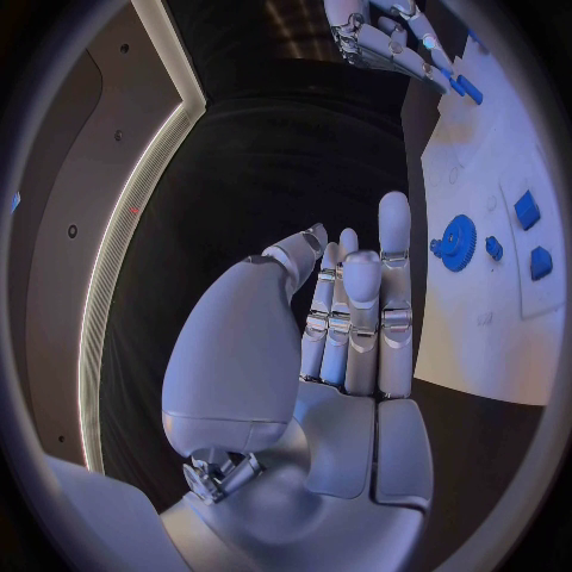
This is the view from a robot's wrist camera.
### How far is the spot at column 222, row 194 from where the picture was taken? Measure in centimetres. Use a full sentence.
The spot at column 222, row 194 lies at roughly 78.0 cm from the camera.

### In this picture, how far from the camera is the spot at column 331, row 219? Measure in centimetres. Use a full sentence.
The spot at column 331, row 219 appears at a camera distance of 58.7 cm.

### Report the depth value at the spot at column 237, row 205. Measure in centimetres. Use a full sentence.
The spot at column 237, row 205 appears at a camera distance of 72.8 cm.

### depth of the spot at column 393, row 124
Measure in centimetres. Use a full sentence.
The photo places the spot at column 393, row 124 at a depth of 62.8 cm.

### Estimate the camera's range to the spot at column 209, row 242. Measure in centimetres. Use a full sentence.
The z-distance from the camera to the spot at column 209, row 242 is 72.5 cm.

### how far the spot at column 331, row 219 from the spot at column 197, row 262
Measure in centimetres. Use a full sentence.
The estimated distance from the spot at column 197, row 262 to the spot at column 331, row 219 is 64.0 cm.

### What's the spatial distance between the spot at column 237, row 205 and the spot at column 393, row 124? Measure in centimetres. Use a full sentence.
The distance from the spot at column 237, row 205 to the spot at column 393, row 124 is 96.0 cm.

